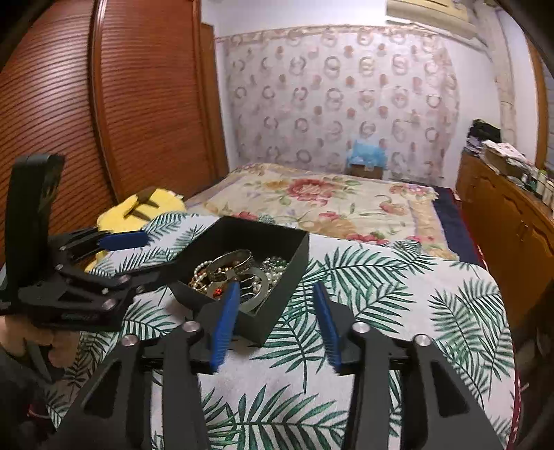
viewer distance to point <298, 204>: 1.0 m
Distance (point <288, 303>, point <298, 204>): 0.8 m
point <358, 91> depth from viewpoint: 1.5 m
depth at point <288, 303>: 0.2 m
